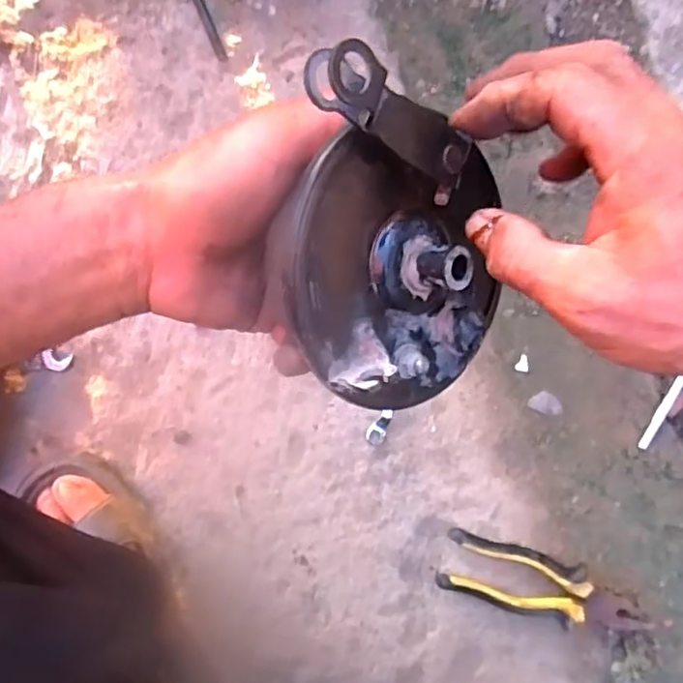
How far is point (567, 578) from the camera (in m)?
0.54
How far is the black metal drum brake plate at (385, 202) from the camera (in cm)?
25.9
